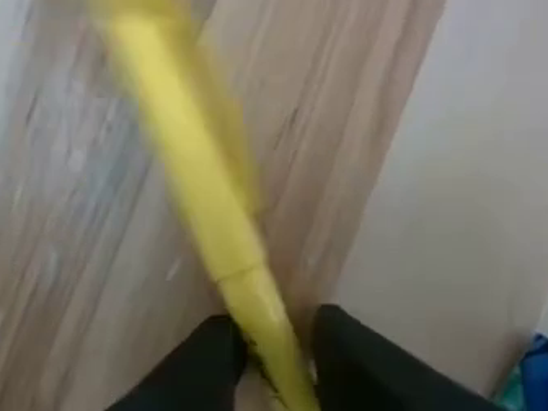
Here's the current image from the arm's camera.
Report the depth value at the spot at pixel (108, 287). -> It's about 9.3 cm away.
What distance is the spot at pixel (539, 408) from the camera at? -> 10.4 cm, roughly.
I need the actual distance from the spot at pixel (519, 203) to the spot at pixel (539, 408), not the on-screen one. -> approx 4.0 cm
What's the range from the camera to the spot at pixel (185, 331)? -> 9.5 cm from the camera.
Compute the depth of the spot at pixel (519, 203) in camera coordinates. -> 10.6 cm from the camera.
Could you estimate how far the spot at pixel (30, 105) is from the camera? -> Roughly 9.4 cm from the viewpoint.
